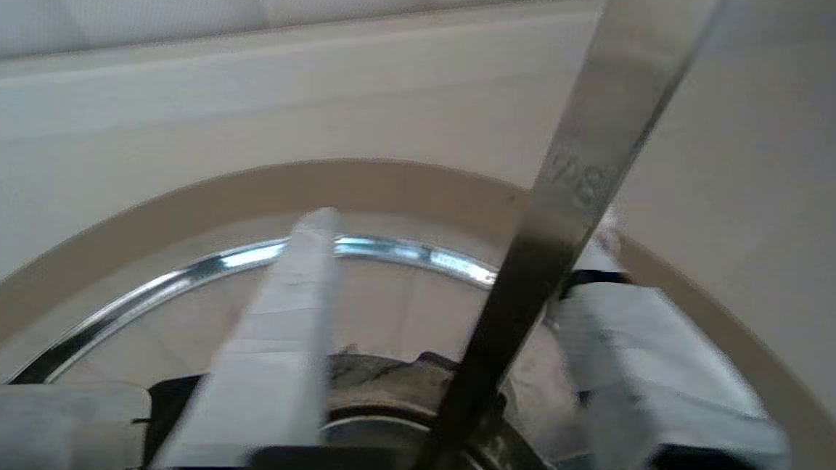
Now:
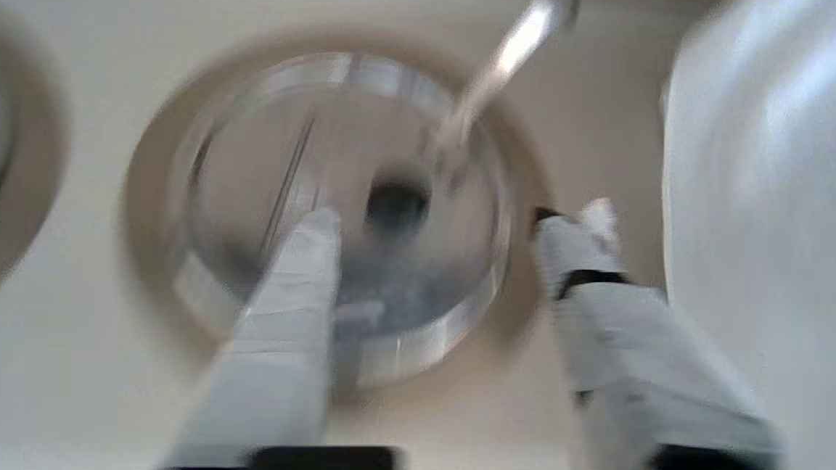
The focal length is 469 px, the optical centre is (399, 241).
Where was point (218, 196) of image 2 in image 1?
out of view
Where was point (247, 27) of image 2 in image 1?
[52, 186]
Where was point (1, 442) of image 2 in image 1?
out of view
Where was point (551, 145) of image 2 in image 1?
[739, 281]
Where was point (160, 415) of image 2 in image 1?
out of view
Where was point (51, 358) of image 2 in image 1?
out of view
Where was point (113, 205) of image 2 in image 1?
out of view
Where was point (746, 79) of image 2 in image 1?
out of view
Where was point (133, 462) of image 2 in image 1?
out of view
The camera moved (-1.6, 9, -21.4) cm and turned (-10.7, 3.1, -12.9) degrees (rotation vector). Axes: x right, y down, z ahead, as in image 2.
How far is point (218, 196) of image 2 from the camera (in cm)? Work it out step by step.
Match in image 1: out of view, so can't triangulate
Depth by eye ≈ 32.8 cm
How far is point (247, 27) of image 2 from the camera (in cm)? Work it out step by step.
Match in image 1: (52, 186)
Lens distortion: small
Corrected for the turn = (52, 186) rotated by (10.7, -3.1, 12.9) degrees = (23, 1)
Shift in x = 23 - 247 = -224 px
Pixels from centre = 23 - 399 = -376 px
Depth = (focal length · move right - pixels from centre · move ahead) / shift = (469 · (-1.6) - (-376) · (-21.4)) / (-224) = (-750.4 - 8046.4) / (-224) = -8796.8 / (-224) = 39.3 cm
